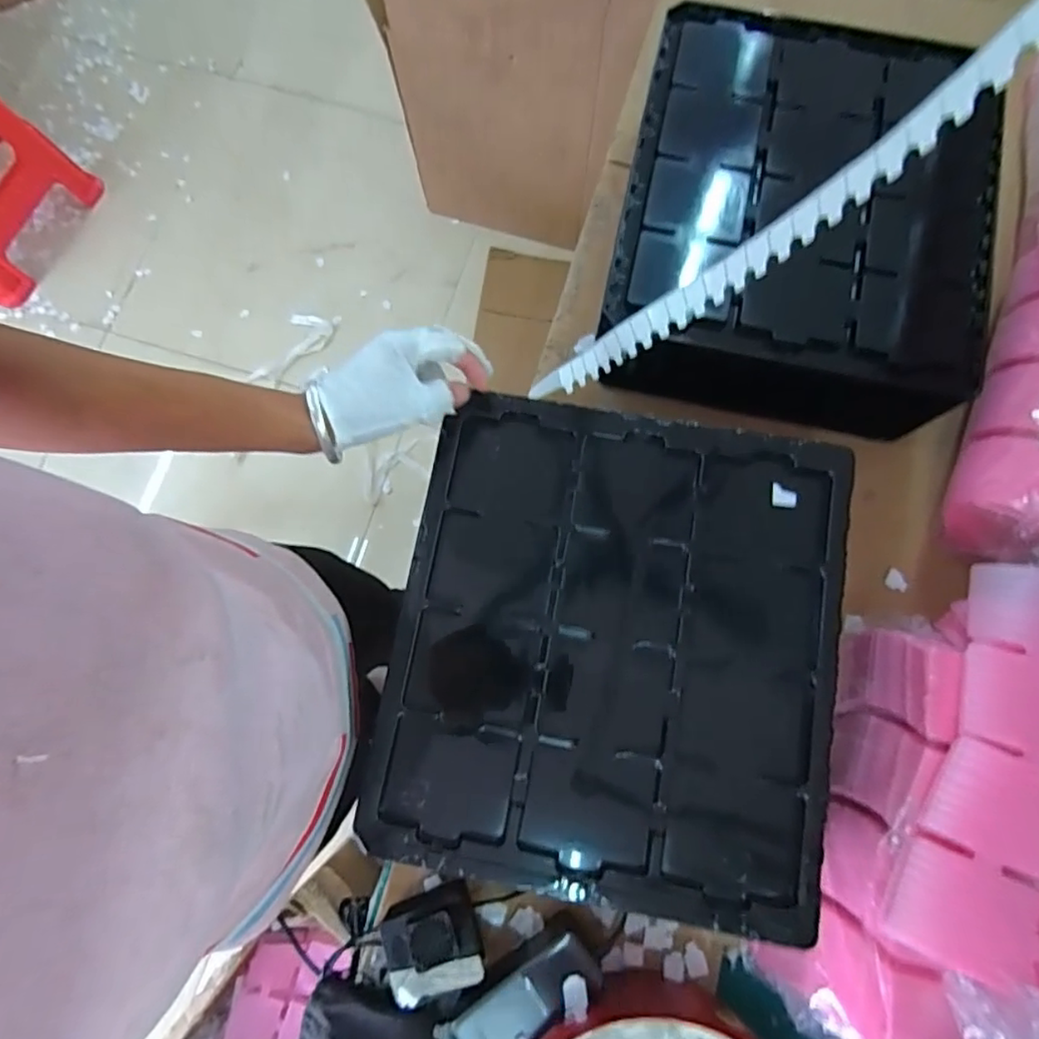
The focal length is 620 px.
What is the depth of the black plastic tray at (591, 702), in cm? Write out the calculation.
Edge pixels: (691, 423), (615, 909)
Real span ≈ 38.5 cm
Span in pixels = sqrt((691 - 615)^2 + (909 - 423)^2) = 492 px
Depth = focal length * real span / span in pixels = 620 * 38.5 / 492 = 48.5 cm
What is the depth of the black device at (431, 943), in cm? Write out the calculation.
Edge pixels: (412, 896), (448, 996)
Real span ≈ 9.3 cm
Span in pixels = sqrt((448 - 412)^2 + (996 - 896)^2) = 106 px
Depth = focal length * real span / span in pixels = 620 * 9.3 / 106 = 54.4 cm
